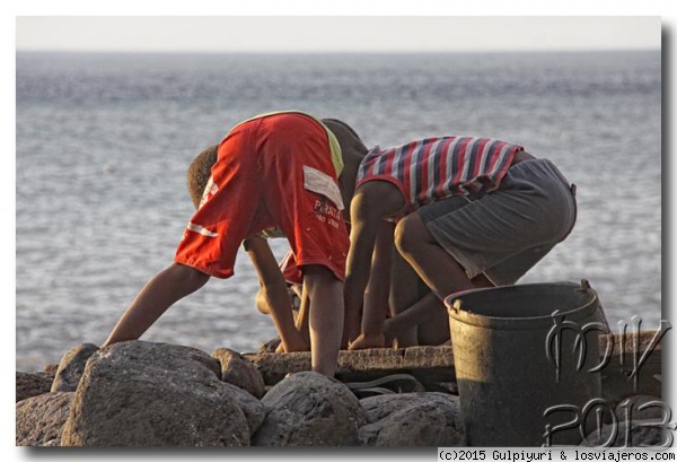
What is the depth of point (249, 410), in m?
9.82
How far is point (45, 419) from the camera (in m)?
10.58
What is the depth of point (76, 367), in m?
11.18
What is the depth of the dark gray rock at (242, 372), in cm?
1076.6
